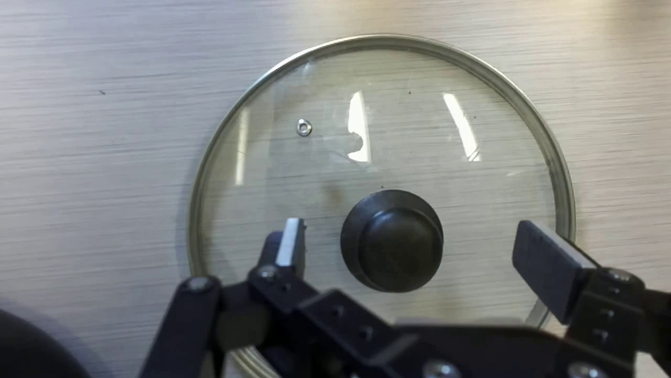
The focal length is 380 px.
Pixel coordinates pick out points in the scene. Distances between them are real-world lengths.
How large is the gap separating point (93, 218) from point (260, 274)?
195mm

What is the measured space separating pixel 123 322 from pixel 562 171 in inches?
12.35

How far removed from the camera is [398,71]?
9.84 inches

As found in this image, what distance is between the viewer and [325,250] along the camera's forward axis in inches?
10.24

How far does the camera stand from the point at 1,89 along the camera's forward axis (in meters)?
0.241

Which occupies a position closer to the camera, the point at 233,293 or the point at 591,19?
the point at 233,293

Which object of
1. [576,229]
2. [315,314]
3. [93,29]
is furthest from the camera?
[576,229]

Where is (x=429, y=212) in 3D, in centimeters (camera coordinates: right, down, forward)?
(5.3, 1.3, 22.3)

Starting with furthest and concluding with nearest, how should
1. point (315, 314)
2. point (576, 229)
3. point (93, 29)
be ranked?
point (576, 229)
point (93, 29)
point (315, 314)

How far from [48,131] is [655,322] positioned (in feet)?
1.025

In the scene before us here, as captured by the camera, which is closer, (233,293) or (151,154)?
(233,293)

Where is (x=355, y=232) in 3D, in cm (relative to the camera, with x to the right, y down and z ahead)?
(1.1, 2.5, 22.6)

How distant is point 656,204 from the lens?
269 mm

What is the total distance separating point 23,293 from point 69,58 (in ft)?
0.514

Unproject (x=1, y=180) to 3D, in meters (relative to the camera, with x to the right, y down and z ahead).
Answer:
(-0.215, -0.007, 0.247)

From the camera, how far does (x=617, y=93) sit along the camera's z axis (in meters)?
0.258

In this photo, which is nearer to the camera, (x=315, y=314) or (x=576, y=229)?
(x=315, y=314)

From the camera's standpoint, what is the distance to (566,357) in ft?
0.245

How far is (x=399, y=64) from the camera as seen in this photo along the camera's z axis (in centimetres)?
24.9

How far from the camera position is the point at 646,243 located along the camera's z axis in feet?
0.891

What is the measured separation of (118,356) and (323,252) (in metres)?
0.157

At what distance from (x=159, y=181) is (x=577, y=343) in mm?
242

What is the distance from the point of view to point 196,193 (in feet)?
0.825
